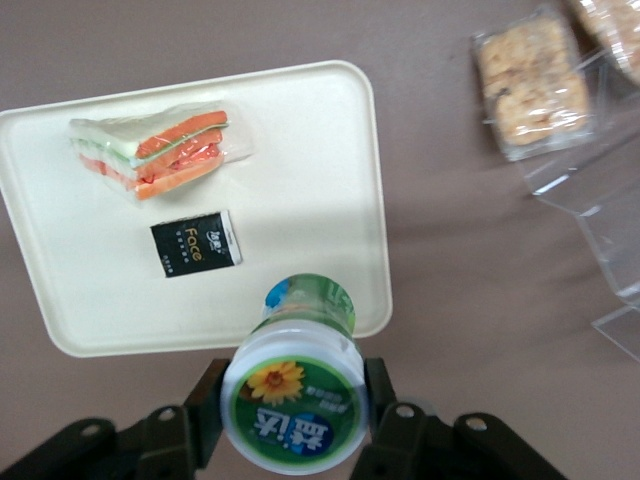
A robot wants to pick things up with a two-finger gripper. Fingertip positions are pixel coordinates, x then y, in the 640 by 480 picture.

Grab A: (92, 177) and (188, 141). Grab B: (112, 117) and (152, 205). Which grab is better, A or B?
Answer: B

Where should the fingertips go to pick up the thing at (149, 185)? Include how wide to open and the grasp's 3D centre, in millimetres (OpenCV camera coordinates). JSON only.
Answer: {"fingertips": [[131, 216], [134, 103]], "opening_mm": 89, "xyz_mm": [-153, -63, 305]}

